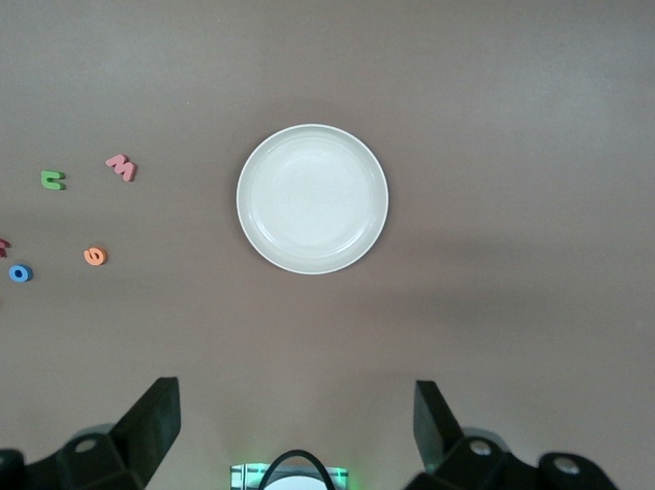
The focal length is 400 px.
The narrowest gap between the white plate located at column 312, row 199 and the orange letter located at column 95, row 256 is 20.1 cm.
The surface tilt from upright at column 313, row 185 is 89°.
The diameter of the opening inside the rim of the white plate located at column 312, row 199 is 18.6 cm.
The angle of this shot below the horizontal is 75°.
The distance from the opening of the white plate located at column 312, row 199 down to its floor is 1.7 cm.
